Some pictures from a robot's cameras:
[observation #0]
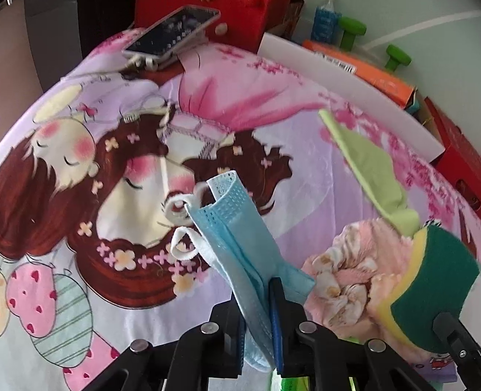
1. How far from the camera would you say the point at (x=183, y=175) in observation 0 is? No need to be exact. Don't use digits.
nineteen centimetres
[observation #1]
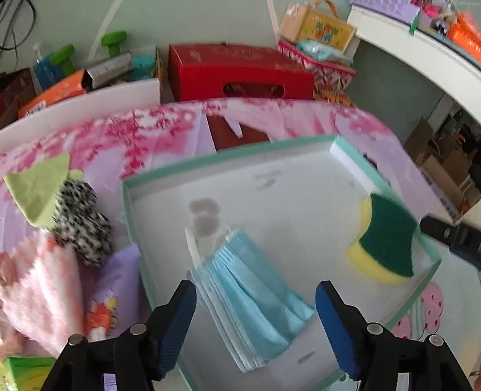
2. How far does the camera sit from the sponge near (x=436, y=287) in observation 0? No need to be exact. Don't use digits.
eleven centimetres
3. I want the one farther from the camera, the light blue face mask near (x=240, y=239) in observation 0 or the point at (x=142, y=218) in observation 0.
the point at (x=142, y=218) in observation 0
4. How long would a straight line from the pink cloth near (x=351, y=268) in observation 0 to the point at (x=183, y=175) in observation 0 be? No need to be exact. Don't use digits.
fifteen centimetres
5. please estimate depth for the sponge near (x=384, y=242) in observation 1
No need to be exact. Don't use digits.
nineteen centimetres
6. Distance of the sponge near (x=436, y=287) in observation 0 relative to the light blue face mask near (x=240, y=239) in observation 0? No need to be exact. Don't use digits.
fifteen centimetres
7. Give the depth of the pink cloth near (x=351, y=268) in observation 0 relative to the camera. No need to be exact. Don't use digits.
fifteen centimetres
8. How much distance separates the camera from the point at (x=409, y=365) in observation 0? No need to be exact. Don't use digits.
four centimetres
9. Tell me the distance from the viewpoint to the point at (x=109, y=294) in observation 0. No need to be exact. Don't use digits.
thirteen centimetres
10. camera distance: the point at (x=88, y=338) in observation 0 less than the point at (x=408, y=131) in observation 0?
yes
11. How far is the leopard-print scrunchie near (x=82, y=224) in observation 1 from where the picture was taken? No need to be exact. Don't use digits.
fifteen centimetres
